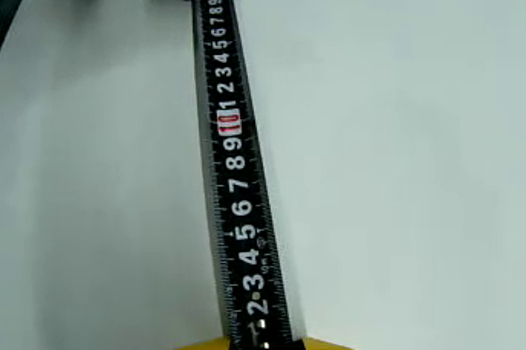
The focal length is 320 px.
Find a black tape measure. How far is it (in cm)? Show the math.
Pixel: (243, 240)
Opposite edges: (207, 178), (261, 169)
Size in pixels = √((261 - 207)² + (178 - 169)²) = 55 px
True size ≈ 2.1 cm
Distance from the camera = focal length · true size / size in pixels = 320 · 2.1 / 55 = 12.2 cm
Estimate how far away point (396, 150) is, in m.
0.146
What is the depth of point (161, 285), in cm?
13.0
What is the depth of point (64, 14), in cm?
18.1
